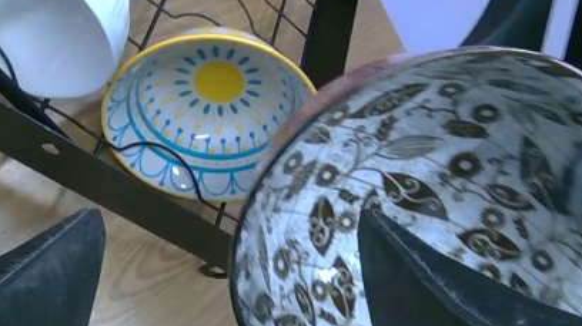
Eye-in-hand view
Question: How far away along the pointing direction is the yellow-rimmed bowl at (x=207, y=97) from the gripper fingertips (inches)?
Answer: The yellow-rimmed bowl at (x=207, y=97) is 6.7 inches ahead.

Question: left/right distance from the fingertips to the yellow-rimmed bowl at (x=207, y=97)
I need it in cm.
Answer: 2.2 centimeters to the left, approximately.

